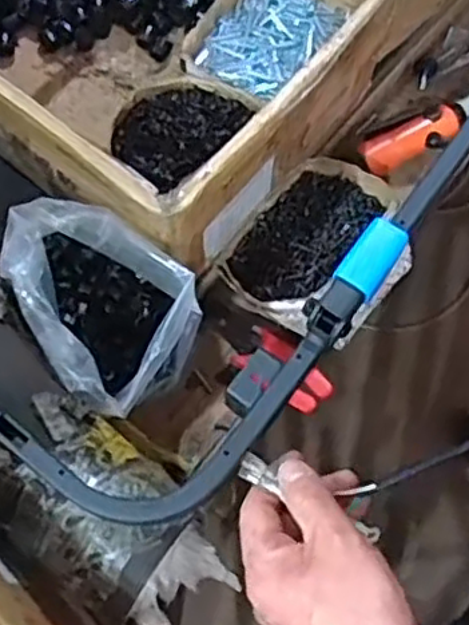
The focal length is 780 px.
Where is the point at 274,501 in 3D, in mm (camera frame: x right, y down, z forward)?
(24, 119, 512)

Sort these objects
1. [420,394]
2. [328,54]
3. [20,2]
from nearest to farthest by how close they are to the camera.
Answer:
[328,54], [20,2], [420,394]

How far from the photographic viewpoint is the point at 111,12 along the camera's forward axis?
34.24 inches

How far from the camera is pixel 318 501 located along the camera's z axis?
0.486 metres

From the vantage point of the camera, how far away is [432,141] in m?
0.857

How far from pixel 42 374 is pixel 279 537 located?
0.225 meters

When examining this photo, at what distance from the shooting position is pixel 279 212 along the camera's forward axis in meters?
0.781

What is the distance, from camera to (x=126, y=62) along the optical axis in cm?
87.5

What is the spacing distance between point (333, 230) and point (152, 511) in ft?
1.226

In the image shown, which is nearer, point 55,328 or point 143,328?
point 55,328

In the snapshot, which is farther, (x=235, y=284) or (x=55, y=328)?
(x=235, y=284)

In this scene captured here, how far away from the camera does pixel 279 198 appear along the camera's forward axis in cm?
77.9

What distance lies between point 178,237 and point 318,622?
33.0 centimetres

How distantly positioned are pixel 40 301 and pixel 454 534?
3.169 feet

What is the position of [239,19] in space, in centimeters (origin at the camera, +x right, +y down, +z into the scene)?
(0.6, -31.3, 81.6)

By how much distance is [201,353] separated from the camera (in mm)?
798

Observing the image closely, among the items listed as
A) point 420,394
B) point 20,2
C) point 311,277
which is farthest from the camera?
point 420,394

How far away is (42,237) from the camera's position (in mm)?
649

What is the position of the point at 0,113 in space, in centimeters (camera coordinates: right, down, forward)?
(-21.0, -17.9, 67.6)

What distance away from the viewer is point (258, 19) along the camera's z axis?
814mm

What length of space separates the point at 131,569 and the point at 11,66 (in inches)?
23.36

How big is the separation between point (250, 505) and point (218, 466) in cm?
3.1

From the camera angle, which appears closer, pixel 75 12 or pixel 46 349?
pixel 46 349
